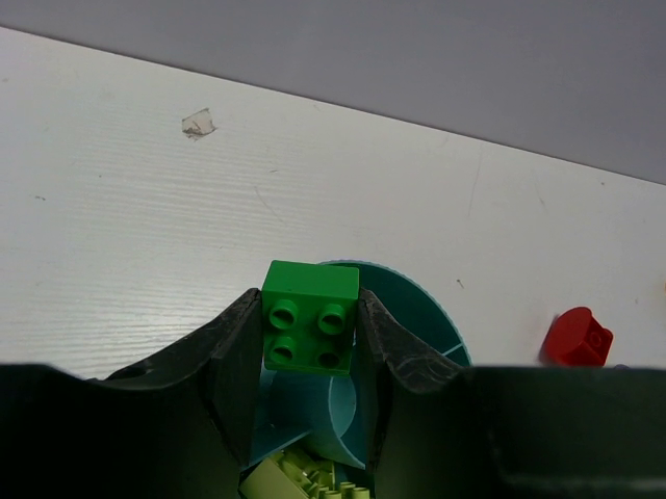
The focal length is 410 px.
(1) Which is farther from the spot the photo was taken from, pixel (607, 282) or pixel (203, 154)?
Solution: I'd go with pixel (607, 282).
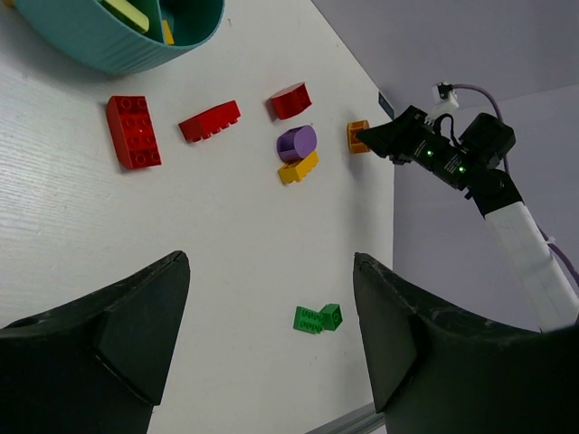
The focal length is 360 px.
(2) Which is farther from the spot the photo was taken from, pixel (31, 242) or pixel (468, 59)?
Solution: I'd go with pixel (468, 59).
